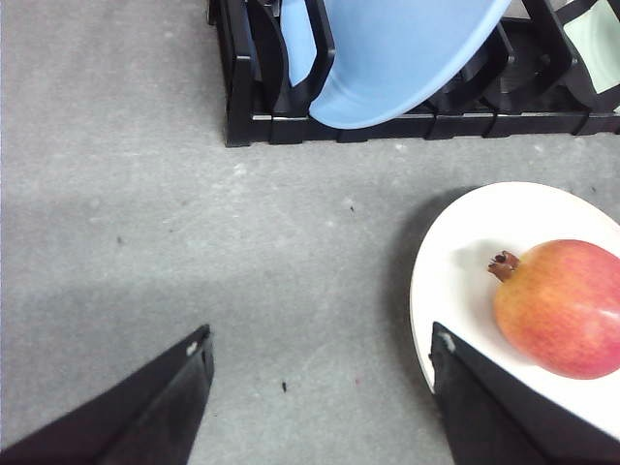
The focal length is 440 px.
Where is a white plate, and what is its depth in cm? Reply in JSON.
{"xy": [513, 217], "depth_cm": 32.5}
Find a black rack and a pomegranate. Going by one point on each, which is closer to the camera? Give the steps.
Black rack: at (526, 82), depth ≈ 36.2 cm
Pomegranate: at (556, 304), depth ≈ 23.3 cm
Compare the depths: 23.3 < 36.2
Closer to the camera: pomegranate
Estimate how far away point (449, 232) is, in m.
0.298
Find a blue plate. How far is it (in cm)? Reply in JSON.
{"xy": [401, 48], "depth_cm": 26.7}
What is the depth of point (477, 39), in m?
0.204
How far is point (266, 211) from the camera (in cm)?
28.8
